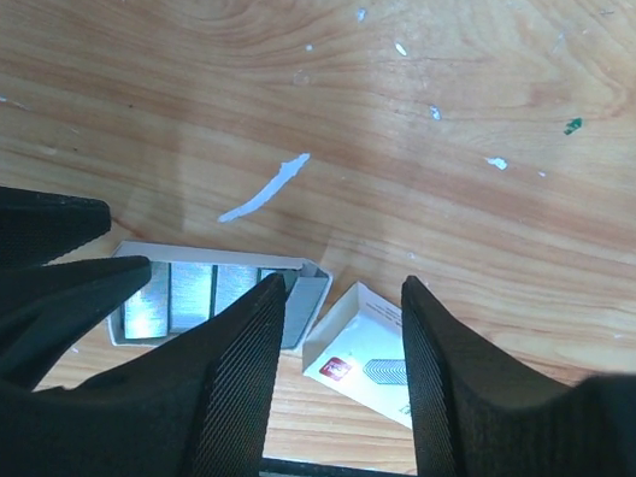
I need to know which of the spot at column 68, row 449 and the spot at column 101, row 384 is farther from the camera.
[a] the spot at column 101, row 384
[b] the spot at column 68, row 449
a
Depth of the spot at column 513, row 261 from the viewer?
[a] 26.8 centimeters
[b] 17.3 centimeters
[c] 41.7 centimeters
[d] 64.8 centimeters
b
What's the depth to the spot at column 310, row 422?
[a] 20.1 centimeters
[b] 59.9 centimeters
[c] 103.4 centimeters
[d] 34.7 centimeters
a
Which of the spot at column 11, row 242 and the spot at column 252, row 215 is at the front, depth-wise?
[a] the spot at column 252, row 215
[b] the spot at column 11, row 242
b
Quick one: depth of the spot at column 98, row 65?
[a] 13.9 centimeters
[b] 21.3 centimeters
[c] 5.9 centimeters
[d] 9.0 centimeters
a
